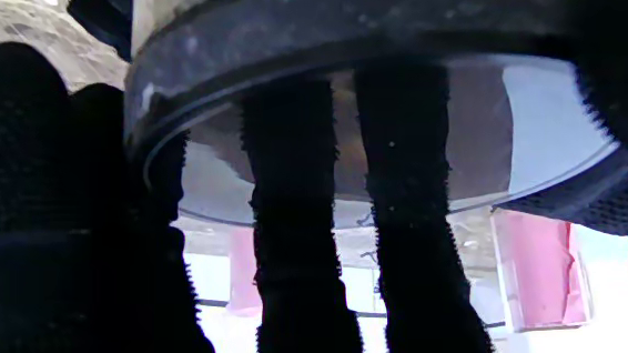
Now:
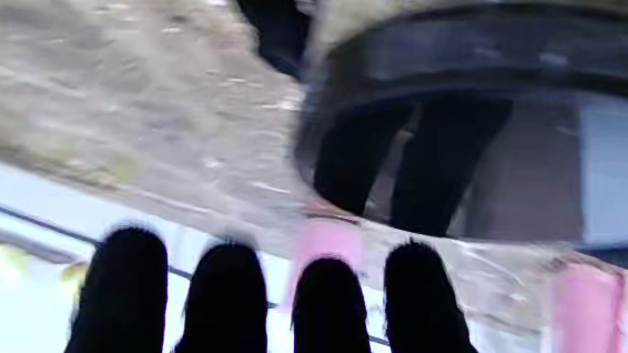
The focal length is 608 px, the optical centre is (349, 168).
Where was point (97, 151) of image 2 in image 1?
out of view
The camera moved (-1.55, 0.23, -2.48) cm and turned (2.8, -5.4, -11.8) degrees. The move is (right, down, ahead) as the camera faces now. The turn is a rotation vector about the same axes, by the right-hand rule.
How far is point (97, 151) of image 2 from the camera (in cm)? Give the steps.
Same point in image 1: out of view, so can't triangulate
Estimated depth ~ 43.2 cm
